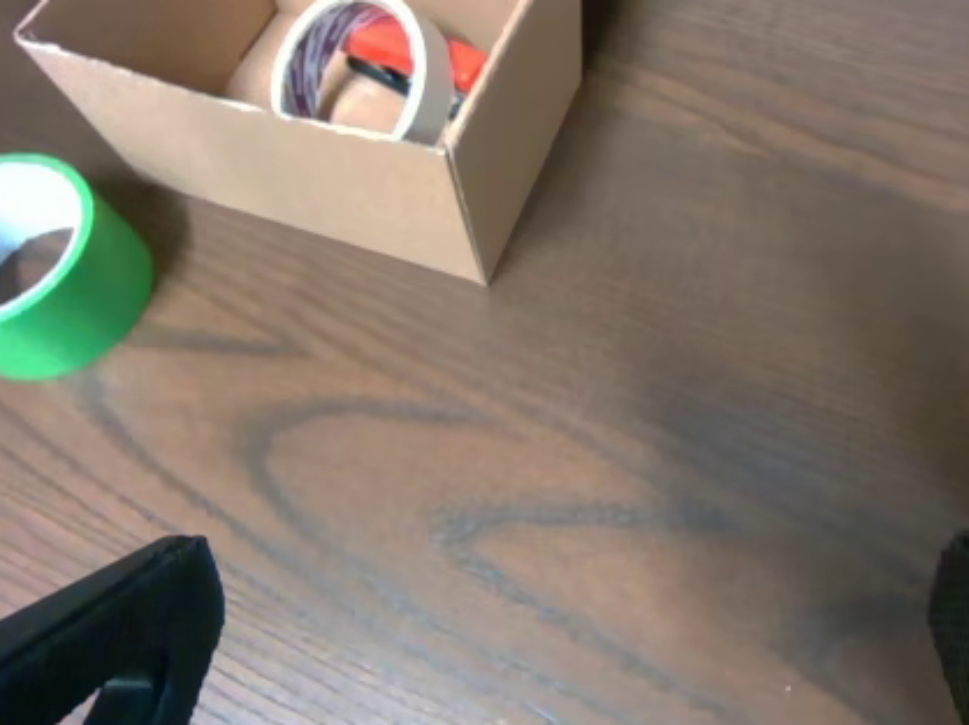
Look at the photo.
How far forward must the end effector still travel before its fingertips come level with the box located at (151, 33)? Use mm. Along the tool axis, the box located at (151, 33) sits beyond the tool tip by 304mm.
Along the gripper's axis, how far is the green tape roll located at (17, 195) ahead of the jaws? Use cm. For the fingertips to be even with the green tape roll located at (17, 195), the arm must advance 26.2cm.
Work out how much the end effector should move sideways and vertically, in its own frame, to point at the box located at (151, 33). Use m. In the gripper's frame, pointing the fingers straight at the box located at (151, 33) calls for a shift of 0.201m left and 0.046m up.
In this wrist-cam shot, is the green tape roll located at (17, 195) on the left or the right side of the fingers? To line up with the green tape roll located at (17, 195), the gripper must shift left.
